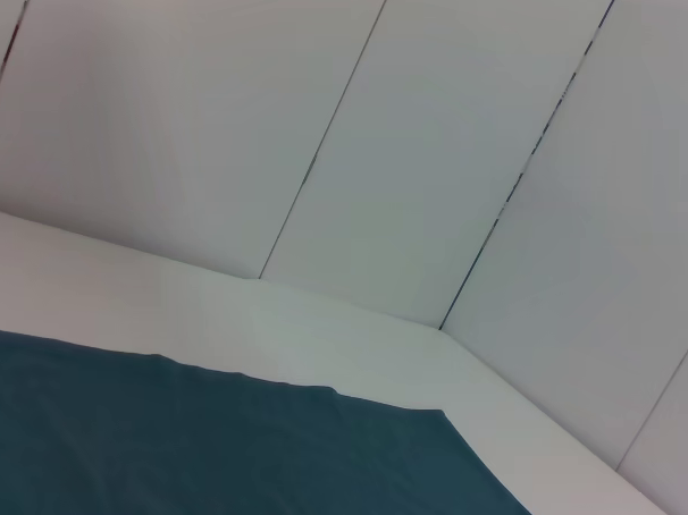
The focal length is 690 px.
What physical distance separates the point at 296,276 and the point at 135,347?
425 millimetres

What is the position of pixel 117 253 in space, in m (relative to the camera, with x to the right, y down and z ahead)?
(-0.272, -0.005, 0.835)

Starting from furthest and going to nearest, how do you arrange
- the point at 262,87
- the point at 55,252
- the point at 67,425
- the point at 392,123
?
the point at 392,123 > the point at 262,87 > the point at 55,252 > the point at 67,425

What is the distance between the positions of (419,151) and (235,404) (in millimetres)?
571

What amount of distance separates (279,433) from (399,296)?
22.95 inches

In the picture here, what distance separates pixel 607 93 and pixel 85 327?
844mm

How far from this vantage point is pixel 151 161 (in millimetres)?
862

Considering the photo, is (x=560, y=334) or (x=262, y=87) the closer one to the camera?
(x=262, y=87)

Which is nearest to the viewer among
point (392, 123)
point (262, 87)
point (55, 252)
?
point (55, 252)

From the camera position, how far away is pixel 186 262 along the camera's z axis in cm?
93.1

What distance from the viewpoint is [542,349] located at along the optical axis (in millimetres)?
1067

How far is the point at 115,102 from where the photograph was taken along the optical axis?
2.681ft

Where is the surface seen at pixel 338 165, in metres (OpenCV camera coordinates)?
(-0.007, -0.133, 0.991)

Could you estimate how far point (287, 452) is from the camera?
56.9 centimetres

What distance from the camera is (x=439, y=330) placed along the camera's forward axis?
121.4 cm

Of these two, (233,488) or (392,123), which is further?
(392,123)

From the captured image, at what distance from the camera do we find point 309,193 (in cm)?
98.6

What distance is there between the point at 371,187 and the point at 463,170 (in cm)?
17.0

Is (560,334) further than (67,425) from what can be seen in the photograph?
Yes

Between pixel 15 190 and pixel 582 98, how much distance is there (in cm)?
83.6

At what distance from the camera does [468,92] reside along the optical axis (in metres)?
1.05

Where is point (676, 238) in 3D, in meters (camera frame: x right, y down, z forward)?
(0.449, -0.025, 0.946)

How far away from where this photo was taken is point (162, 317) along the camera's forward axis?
0.72 m
